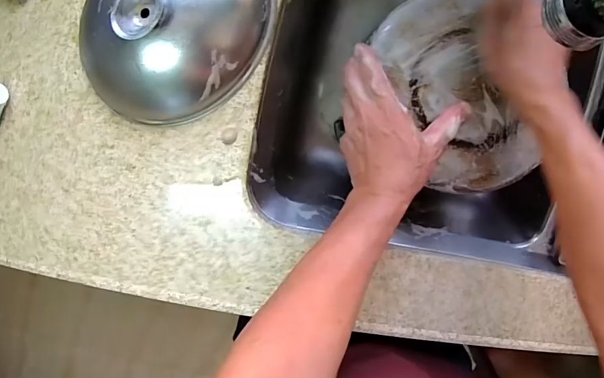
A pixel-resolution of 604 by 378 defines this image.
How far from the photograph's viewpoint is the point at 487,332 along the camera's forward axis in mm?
469

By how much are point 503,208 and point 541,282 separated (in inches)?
5.61

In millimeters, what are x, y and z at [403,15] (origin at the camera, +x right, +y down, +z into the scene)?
(91, -178, 386)

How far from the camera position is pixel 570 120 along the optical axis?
0.278 m

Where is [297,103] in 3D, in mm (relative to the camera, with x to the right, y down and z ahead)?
(-10, -119, 577)

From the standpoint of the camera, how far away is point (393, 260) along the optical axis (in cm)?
45.4

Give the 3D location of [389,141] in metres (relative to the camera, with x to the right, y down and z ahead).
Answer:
(0.079, -0.045, 0.378)

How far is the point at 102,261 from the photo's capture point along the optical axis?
19.01 inches

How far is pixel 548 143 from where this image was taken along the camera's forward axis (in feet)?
0.958

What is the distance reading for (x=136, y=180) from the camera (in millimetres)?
447

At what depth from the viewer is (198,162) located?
438 millimetres

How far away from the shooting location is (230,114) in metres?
0.421

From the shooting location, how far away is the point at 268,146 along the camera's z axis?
18.43 inches
